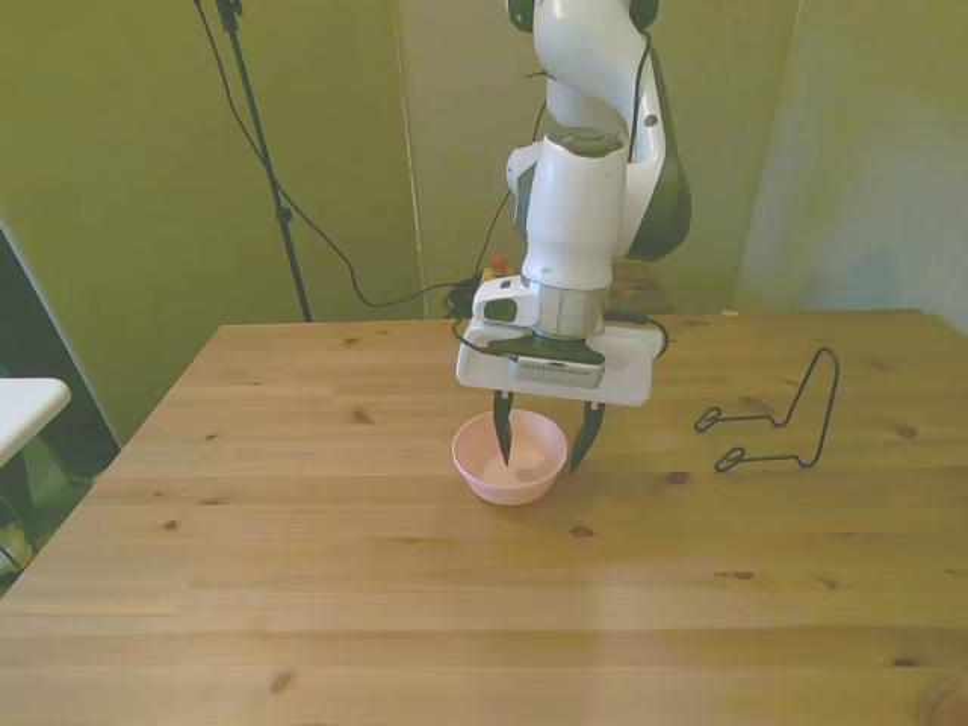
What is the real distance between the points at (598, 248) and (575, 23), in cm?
28.8
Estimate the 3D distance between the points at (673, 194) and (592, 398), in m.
0.217
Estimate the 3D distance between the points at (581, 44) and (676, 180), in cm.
19.6
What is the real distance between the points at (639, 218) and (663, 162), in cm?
7.1
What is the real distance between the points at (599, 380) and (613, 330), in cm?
5.2
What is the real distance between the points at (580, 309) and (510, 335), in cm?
7.4
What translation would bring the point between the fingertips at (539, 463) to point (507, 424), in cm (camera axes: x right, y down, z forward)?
-3.7, -4.7, -2.9
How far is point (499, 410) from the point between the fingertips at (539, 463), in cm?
8.4
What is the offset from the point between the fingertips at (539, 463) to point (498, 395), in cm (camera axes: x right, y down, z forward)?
-4.7, -7.9, -4.2
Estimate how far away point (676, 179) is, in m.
0.591
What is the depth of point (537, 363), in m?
0.601
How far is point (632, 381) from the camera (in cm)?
59.6
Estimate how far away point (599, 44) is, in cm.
64.6
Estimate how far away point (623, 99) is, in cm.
67.0
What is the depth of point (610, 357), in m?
0.591
